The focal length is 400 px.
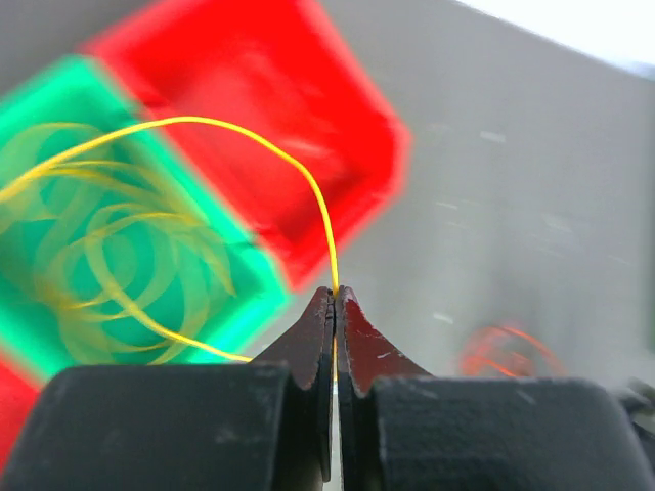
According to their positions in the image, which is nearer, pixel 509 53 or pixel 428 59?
pixel 428 59

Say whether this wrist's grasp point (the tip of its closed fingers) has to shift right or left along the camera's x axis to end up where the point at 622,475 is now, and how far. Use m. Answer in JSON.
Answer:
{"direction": "right", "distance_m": 0.020}

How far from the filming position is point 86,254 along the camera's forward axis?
25.8cm

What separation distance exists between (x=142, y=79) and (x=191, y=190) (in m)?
0.063

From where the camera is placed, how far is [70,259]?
10.04 inches

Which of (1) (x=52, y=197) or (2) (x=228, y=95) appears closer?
(1) (x=52, y=197)

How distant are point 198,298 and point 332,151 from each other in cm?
15.4

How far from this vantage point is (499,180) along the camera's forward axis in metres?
0.399

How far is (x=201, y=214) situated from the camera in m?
0.221

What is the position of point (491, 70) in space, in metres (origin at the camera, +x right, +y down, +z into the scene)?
(0.157, -0.174, 0.391)

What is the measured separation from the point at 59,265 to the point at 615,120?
1.882ft

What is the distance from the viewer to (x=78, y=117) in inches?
8.29

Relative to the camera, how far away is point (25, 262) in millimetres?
245

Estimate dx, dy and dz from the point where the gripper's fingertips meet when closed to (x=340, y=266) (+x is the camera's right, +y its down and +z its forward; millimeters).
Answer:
(5, -2, 185)

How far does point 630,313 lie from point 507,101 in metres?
0.313

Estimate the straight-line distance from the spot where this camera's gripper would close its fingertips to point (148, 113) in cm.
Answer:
14.1

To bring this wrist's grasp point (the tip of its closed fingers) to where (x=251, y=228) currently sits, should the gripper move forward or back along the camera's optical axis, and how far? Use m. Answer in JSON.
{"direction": "forward", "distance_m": 0.075}

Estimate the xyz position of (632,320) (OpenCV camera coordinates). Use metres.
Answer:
(0.373, 0.093, 0.491)

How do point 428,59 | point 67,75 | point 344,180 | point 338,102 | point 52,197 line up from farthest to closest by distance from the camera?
1. point 428,59
2. point 344,180
3. point 338,102
4. point 52,197
5. point 67,75

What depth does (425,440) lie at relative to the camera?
30 millimetres

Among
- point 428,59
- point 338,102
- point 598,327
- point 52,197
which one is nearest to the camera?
point 52,197

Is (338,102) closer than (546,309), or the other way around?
(338,102)

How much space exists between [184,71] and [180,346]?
19.0 centimetres

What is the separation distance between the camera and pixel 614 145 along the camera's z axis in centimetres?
46.6

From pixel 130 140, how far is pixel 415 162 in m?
0.235

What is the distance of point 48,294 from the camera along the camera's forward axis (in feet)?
0.817

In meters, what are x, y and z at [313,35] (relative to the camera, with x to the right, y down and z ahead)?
(-0.012, -0.135, 0.254)
